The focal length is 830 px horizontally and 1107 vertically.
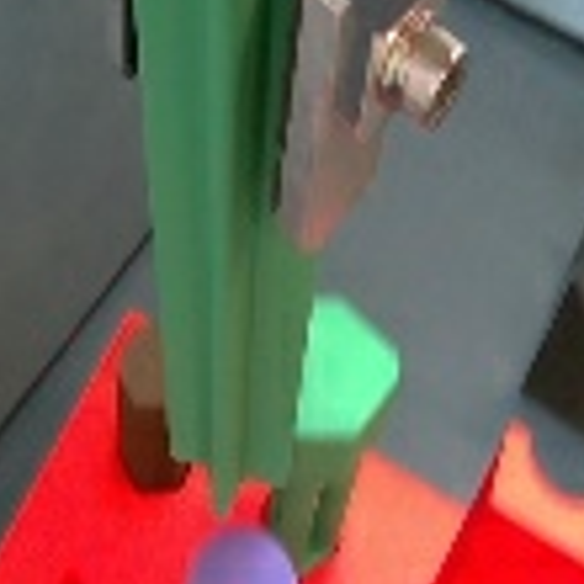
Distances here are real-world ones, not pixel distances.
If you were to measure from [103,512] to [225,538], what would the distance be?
0.12 meters

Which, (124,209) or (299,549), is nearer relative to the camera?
(299,549)

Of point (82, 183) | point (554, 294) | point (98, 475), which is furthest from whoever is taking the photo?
point (554, 294)

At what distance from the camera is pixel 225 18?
11.4 centimetres

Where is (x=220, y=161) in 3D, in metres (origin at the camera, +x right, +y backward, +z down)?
(-0.012, -0.132, -0.016)

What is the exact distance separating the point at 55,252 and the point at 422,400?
20.4cm

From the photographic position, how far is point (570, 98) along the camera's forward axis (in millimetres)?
585

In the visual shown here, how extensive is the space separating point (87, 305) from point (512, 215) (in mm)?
261

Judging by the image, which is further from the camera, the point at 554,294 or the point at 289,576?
the point at 554,294

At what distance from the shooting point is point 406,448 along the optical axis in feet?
1.45

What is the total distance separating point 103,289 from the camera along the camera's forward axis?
17.89 inches

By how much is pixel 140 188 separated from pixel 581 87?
312mm

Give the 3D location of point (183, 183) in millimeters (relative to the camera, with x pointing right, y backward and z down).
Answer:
(-19, -146, -14)

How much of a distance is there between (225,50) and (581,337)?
34.6 cm

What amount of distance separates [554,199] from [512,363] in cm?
10.5

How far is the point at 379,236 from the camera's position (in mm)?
508

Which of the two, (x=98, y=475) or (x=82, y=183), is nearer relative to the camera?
(x=98, y=475)

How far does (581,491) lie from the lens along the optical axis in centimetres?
44.6

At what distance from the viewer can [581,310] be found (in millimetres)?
418

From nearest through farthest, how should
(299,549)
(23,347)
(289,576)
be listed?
1. (289,576)
2. (299,549)
3. (23,347)

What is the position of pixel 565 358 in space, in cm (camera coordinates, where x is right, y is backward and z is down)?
(13.6, -43.9, 2.5)

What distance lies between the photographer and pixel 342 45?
0.11 meters

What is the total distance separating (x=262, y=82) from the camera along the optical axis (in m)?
0.13
